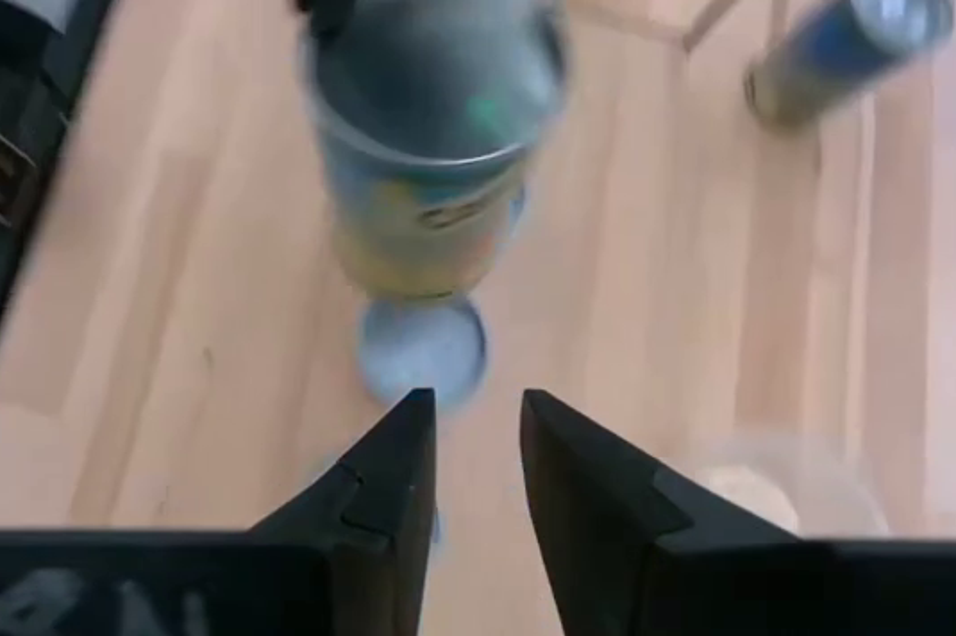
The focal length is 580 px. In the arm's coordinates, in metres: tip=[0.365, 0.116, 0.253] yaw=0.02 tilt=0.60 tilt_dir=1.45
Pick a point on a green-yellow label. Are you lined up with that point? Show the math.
Green-yellow label: pixel (420, 220)
Where the gripper would land, going straight down: (407, 447)
Offset right in the picture ≈ -0.010 m (as if seen from straight overhead; perspective puts the point's pixel right of the landing spot)
Offset up in the picture ≈ 0.052 m
Picture right, in the arm's axes = (cos(yaw), sin(yaw)) = (cos(0.02), sin(0.02)) = (1.000, 0.020)
Picture up, in the arm's axes = (-sin(yaw), cos(yaw)) = (-0.020, 1.000)
Move = offset right · picture right + offset up · picture up = -0.010 · (1.000, 0.020) + 0.052 · (-0.020, 1.000) = (-0.011, 0.052) m
Target = tip + move = (0.365, 0.116) + (-0.011, 0.052) = (0.354, 0.168) m
Distance to move = √((-0.011)² + 0.052²) = 0.053 m
Lined up (within 0.02 m)? 0.053 ≥ 0.02, so no
